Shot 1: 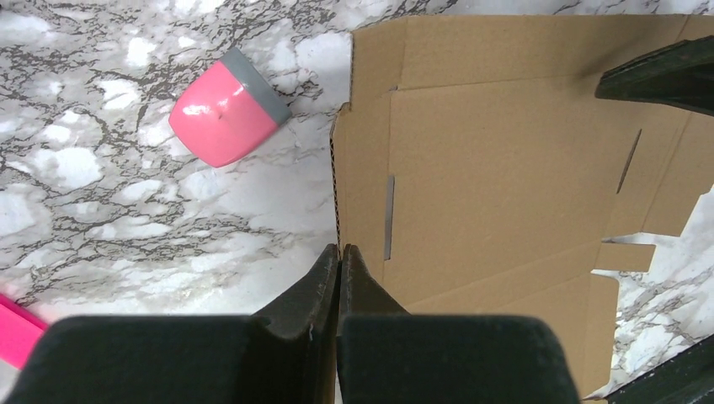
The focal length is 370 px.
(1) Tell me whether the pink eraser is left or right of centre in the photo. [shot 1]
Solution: Left.
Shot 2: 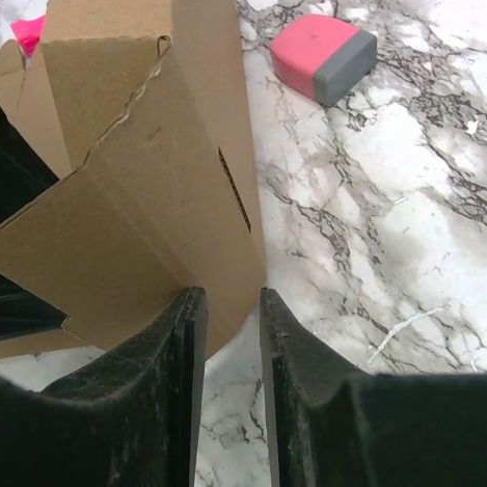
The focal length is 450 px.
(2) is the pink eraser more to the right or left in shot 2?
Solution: Right.
